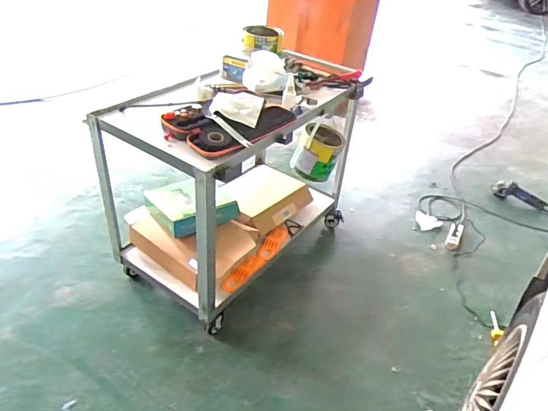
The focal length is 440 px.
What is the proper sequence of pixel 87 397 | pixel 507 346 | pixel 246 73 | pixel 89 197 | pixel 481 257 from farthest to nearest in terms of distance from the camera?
pixel 89 197, pixel 481 257, pixel 246 73, pixel 87 397, pixel 507 346

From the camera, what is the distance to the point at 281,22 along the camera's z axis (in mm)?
2740

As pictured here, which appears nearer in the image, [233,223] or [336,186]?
[233,223]

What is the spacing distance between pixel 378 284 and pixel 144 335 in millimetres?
1041

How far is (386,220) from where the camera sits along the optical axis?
2121 mm

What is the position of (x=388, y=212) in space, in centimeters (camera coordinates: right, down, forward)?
(57.2, 3.3, 218.1)

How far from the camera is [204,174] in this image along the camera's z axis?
3.755ft

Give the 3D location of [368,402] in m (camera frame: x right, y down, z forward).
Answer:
(0.324, 0.674, 1.495)

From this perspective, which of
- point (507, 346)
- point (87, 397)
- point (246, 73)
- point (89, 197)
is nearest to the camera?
point (507, 346)

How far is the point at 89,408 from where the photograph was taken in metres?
1.341

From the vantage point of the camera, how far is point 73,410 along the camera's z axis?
4.349 ft

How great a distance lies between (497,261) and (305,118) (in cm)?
120.7

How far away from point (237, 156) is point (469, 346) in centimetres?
114.0

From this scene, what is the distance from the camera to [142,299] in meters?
1.649

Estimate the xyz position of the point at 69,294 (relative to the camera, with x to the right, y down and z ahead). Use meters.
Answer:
(-0.777, 0.340, 1.665)

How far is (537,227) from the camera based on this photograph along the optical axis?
2.275m

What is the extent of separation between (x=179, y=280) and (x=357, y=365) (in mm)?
726

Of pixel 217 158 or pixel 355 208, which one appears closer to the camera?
pixel 217 158

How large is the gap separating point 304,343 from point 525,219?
4.884 ft

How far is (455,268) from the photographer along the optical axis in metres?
2.017

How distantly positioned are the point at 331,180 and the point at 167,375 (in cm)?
111.2

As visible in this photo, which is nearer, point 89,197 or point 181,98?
point 181,98

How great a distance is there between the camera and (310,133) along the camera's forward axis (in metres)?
1.567
